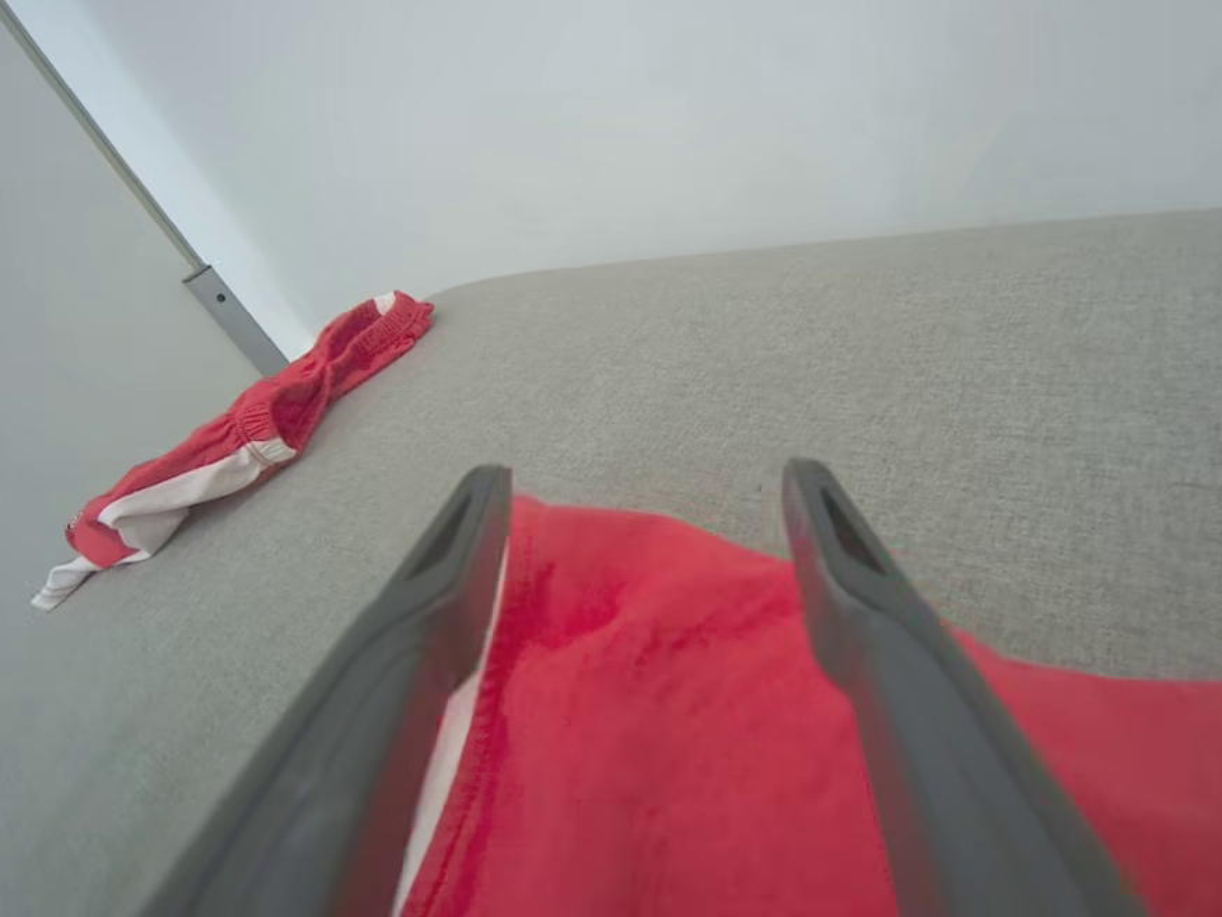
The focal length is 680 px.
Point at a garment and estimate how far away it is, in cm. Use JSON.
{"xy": [258, 436], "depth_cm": 36.4}
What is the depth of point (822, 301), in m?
0.308
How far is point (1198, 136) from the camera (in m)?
0.386
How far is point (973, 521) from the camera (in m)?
0.184
